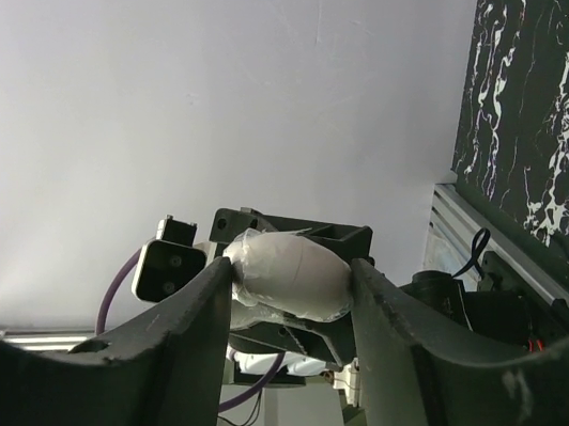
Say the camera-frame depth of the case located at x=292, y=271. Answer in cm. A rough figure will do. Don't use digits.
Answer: fourteen centimetres
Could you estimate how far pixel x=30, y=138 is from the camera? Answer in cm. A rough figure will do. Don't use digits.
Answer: sixty-five centimetres
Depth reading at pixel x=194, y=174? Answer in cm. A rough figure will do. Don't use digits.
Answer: sixty-nine centimetres
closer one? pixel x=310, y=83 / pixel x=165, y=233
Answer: pixel x=165, y=233
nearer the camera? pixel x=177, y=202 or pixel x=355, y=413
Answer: pixel x=177, y=202
